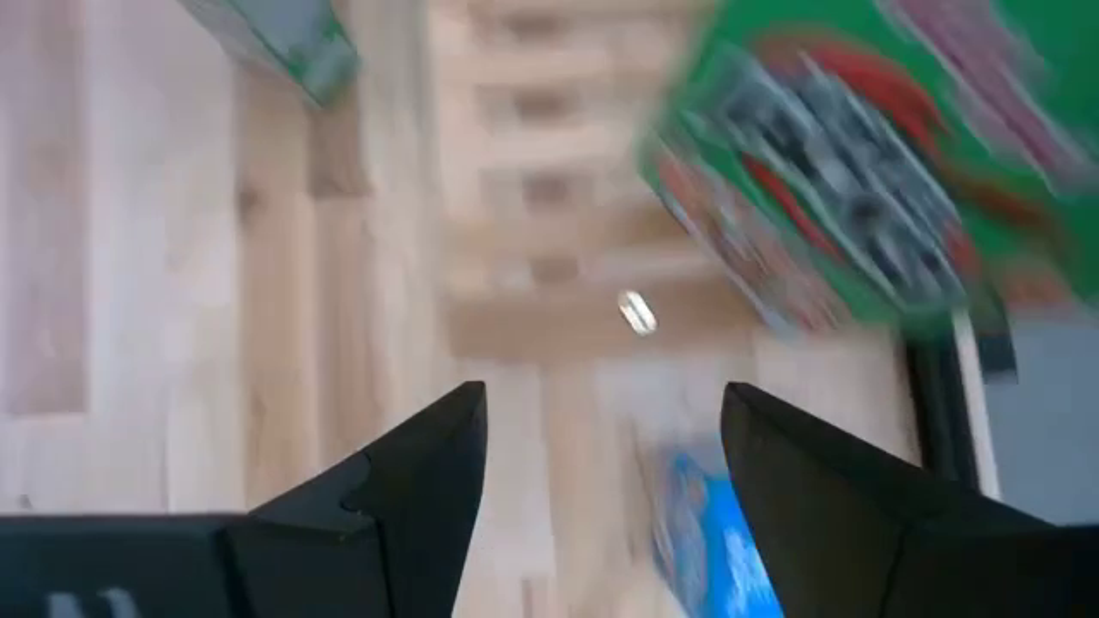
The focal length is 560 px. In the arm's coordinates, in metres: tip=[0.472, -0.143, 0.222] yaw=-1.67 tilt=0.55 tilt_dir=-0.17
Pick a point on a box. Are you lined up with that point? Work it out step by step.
Box: pixel (708, 557)
Going straight down, the gripper lands at: (555, 412)
Gap right in the image ≈ 0.057 m
Gap up in the image ≈ -0.059 m
Image right, in the arm's axes = (cos(yaw), sin(yaw)) = (cos(-1.67), sin(-1.67)) = (-0.099, -0.995)
Image up, in the arm's axes = (-sin(yaw), cos(yaw)) = (0.995, -0.099)
Move = gap right × image right + gap up × image up = 0.057 × (-0.099, -0.995) + (-0.059) × (0.995, -0.099) = (-0.064, -0.051) m
New position = tip + move = (0.472, -0.143) + (-0.064, -0.051) = (0.408, -0.194) m
Distance to move = √((-0.064)² + (-0.051)²) = 0.082 m
Lined up (within 0.02 m)? 0.082 ≥ 0.02, so no
